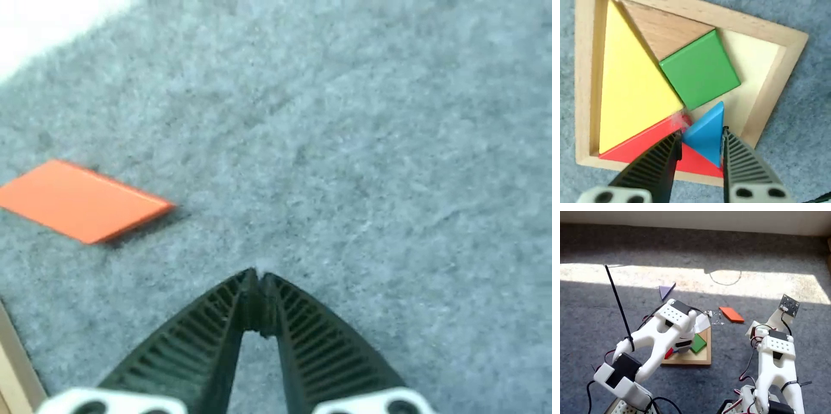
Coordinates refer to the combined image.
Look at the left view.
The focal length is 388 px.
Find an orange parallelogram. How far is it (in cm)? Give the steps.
Position in the image: (82, 199)
Endpoints: (72, 237), (97, 172)
Apparent size = √((97 - 72)² + (237 - 172)²) = 70 px
True size ≈ 2.6 cm
Distance = focal length · true size / apparent size = 388 · 2.6 / 70 = 14.4 cm
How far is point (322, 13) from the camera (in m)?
0.14
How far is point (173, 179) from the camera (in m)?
0.15
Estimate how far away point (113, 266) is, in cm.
15.2
